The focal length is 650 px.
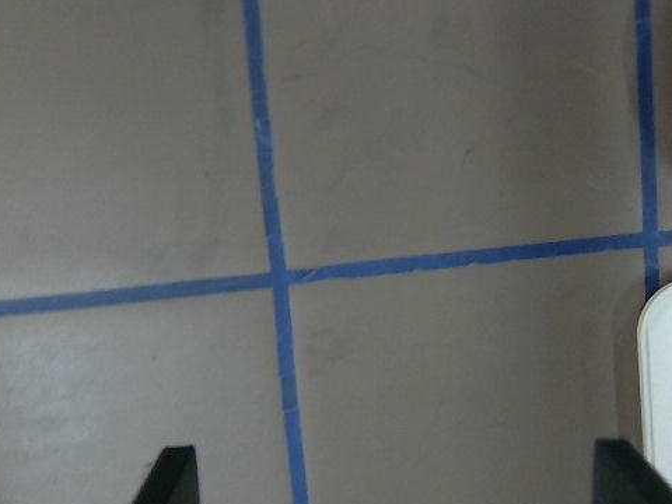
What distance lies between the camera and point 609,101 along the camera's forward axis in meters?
0.399

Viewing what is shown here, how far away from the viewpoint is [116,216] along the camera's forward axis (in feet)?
1.295

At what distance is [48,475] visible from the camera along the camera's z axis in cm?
41.9

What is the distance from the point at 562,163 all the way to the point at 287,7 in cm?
19.3

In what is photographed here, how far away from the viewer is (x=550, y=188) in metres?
0.406

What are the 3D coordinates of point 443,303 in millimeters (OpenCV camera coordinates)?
(68, 32, 414)

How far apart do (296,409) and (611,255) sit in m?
0.224

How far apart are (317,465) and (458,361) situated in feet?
0.371

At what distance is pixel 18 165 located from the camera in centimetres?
38.7

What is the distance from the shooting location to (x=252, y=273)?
40.5 centimetres

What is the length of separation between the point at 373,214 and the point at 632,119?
0.173m

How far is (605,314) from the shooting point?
0.421m

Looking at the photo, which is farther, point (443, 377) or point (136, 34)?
point (443, 377)

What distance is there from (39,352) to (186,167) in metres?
0.146

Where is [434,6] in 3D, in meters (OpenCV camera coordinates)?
(0.059, -0.147, 0.384)

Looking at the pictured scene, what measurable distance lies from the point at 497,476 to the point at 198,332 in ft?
0.714

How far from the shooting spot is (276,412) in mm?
420

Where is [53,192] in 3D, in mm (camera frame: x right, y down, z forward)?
(-169, -36, 390)

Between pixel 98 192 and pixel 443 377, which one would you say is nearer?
pixel 98 192

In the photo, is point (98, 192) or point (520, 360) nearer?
point (98, 192)

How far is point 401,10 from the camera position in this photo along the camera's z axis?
383 mm
